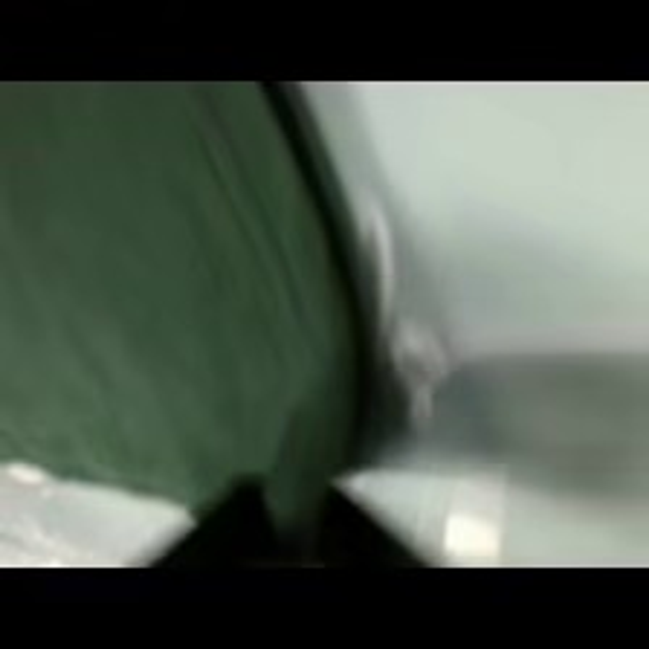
Tell me how far into the scene the surface at [401, 549] sits, measured from the camera. Answer in centimetres. 13.7 centimeters.
